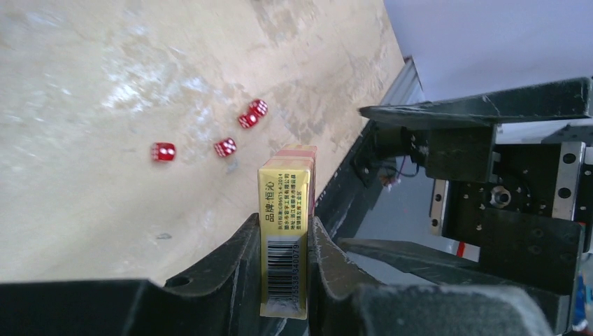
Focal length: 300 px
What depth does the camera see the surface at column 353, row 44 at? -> About 57.8 cm
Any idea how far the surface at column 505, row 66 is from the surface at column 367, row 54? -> About 31.9 cm
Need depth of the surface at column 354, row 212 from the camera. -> About 53.9 cm
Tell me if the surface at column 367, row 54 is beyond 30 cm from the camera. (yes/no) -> Yes
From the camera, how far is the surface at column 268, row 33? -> About 41.9 cm
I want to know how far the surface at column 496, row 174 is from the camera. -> About 20.7 cm
